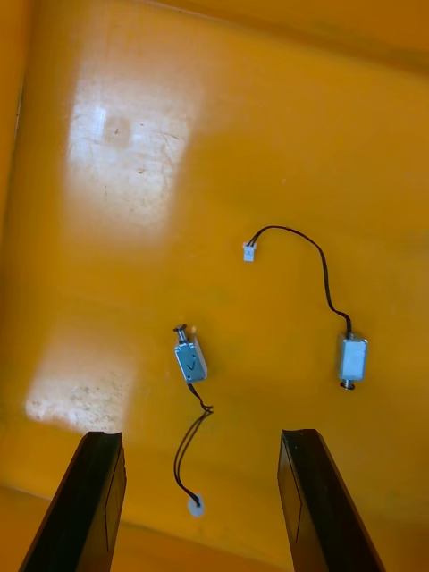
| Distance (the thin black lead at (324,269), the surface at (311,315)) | 0.024 m |
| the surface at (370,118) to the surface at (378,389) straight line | 0.131 m |
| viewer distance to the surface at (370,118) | 0.153 m |
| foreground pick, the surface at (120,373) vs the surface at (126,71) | the surface at (126,71) |
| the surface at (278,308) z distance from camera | 0.174 m |
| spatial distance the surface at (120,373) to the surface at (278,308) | 0.090 m |
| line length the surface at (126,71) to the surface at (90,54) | 0.018 m |
